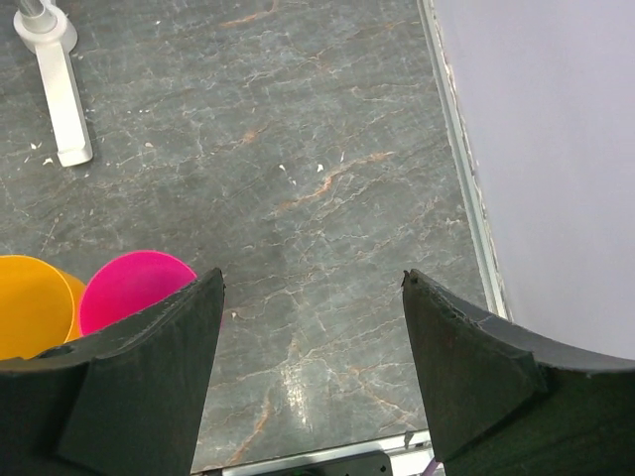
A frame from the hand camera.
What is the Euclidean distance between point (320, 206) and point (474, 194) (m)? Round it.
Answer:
~0.21 m
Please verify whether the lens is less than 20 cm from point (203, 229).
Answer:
no
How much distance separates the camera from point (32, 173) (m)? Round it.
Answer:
~0.43 m
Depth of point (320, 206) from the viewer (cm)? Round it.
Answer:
~47 cm
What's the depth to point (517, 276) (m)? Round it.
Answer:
~0.49 m
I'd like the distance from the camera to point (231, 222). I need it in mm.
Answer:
~453 mm
